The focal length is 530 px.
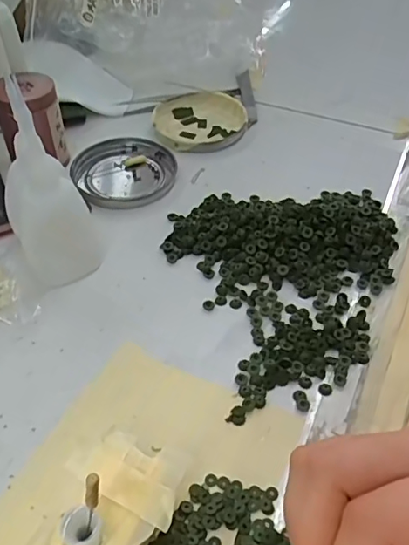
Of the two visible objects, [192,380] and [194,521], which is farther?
[192,380]

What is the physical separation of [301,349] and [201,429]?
0.237 ft

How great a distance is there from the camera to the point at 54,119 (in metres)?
0.39

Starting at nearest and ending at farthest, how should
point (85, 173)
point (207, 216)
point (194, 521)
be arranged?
1. point (194, 521)
2. point (207, 216)
3. point (85, 173)

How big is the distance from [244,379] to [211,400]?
2.1cm

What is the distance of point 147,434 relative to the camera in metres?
0.26

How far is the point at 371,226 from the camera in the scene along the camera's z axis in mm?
354

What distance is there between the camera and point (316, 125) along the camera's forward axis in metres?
0.47

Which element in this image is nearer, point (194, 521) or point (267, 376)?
point (194, 521)

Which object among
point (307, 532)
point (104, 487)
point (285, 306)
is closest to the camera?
point (307, 532)

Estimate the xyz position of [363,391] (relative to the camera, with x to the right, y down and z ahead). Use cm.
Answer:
(8.5, 6.4, 28.1)

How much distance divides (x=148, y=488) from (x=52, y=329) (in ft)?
0.42

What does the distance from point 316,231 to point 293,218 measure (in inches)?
0.69

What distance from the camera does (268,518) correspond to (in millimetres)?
237

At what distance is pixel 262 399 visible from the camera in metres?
0.28

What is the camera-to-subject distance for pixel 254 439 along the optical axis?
0.864ft

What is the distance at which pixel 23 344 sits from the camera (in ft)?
0.99

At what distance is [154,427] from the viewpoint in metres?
0.27

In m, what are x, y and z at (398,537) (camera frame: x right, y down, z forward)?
(0.054, 0.074, 0.146)

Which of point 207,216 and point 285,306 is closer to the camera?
point 285,306

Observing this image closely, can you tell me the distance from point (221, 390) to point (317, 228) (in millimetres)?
131

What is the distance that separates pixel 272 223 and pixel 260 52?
0.28 metres

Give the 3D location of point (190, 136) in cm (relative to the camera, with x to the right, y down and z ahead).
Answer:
(-1.2, -11.6, 45.1)
